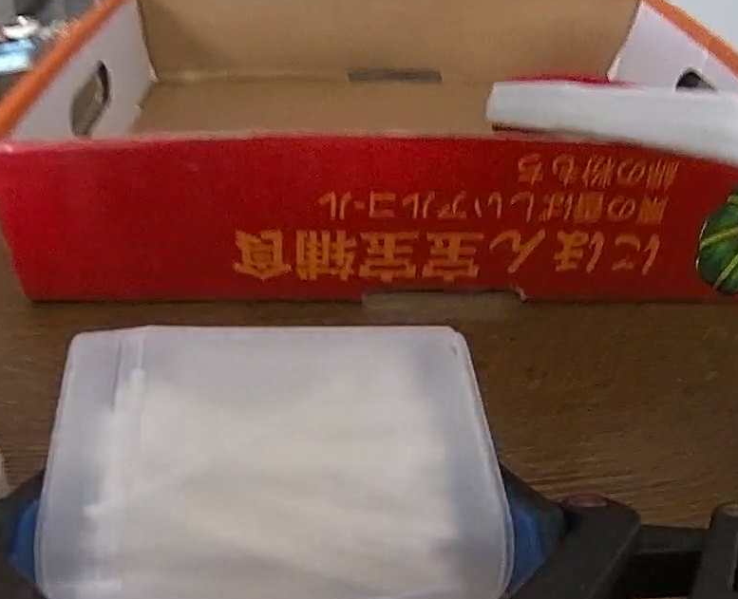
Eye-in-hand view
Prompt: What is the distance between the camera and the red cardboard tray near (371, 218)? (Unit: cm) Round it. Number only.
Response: 23

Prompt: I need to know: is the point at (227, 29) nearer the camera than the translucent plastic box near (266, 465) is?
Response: no

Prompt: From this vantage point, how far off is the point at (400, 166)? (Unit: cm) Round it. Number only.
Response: 21

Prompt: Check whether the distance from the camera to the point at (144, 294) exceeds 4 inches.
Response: yes

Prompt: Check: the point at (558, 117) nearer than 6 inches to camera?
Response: no

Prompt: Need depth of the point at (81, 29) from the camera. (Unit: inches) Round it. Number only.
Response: 12

